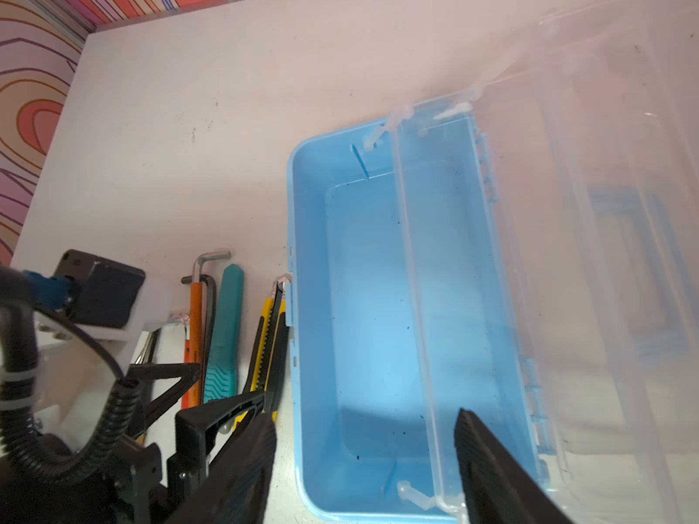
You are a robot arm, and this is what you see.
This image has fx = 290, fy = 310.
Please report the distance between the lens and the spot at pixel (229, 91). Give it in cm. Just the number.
41.0
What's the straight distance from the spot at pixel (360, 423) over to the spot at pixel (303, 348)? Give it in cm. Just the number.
9.3
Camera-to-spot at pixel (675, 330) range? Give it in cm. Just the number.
20.8
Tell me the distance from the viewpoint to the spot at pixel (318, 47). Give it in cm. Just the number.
37.7
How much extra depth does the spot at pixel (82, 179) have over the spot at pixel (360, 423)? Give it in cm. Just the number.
20.6
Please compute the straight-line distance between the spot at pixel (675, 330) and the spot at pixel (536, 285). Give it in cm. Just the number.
9.5
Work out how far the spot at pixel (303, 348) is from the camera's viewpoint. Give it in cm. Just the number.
22.9
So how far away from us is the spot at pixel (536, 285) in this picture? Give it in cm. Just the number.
24.3
